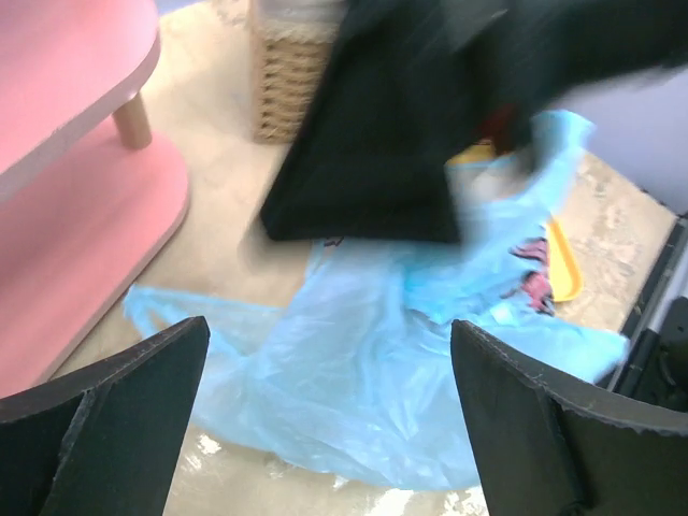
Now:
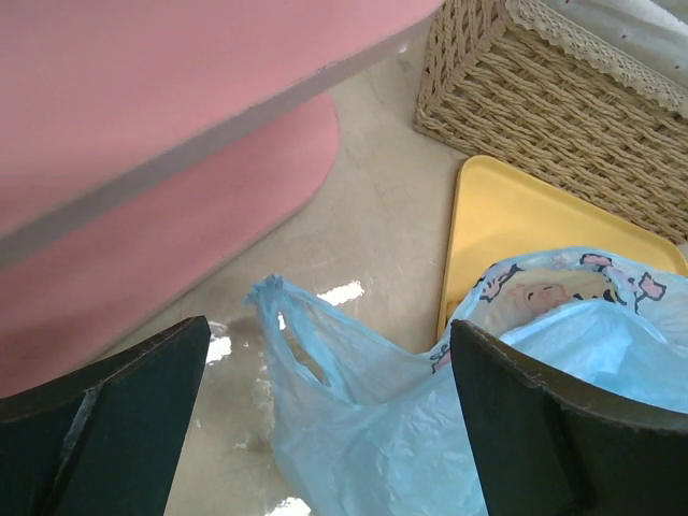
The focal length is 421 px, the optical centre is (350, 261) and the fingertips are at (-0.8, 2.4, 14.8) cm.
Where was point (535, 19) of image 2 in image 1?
[278, 32]
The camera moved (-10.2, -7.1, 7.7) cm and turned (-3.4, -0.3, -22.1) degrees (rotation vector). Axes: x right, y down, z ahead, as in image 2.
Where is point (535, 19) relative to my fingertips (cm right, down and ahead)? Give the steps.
Same point in image 1: (278, 32)
Lens distortion: small
With the camera's turn undone = (278, 32) rotated by (3.4, 0.3, 22.1) degrees = (377, -11)
Shift in x = 377 − 535 = -158 px
Pixels from centre = 377 − 350 = 27 px
Depth = (focal length × move right − pixels from centre × move ahead) ÷ shift = (421 × (-10.2) − 27 × 7.7) ÷ (-158) = (-4294.2 − 207.9) ÷ (-158) = -4502.1 ÷ (-158) = 28.5 cm
Right of the camera ≈ 12.7 cm
Down from the camera ≈ -16.6 cm
Offset = (right, down, depth) − fingertips = (12.7, -16.6, 28.5) − (-0.8, 2.4, 14.8) = (13.5, -19.0, 13.7) cm
Between the fingers? no
